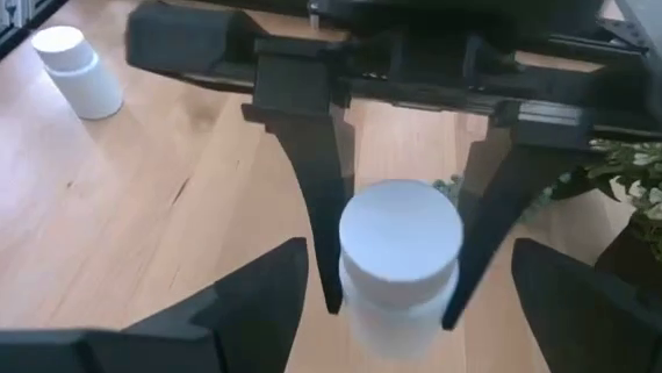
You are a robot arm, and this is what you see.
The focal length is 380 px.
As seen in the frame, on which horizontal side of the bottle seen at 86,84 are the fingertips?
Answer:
right
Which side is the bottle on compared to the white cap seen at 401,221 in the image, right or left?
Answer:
left
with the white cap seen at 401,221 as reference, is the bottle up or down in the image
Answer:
up
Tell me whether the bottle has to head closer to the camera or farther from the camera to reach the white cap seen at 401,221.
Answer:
closer
